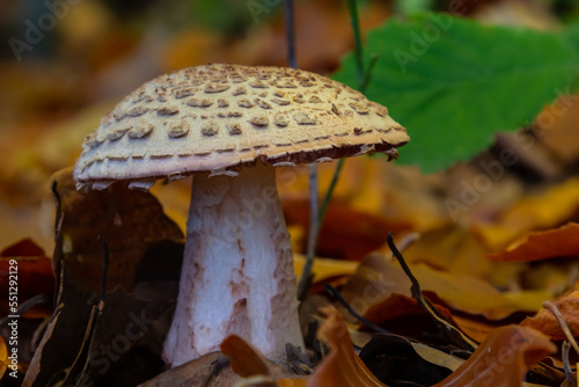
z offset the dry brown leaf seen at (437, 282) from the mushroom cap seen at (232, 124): 8.0cm
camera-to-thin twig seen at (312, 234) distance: 33.8cm
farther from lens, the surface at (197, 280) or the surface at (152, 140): the surface at (197, 280)
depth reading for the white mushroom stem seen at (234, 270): 29.2cm
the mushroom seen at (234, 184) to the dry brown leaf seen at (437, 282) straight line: 9.0cm
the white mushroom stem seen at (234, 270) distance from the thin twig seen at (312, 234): 5.4cm
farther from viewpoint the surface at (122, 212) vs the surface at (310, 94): the surface at (122, 212)
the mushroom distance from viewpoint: 28.7cm
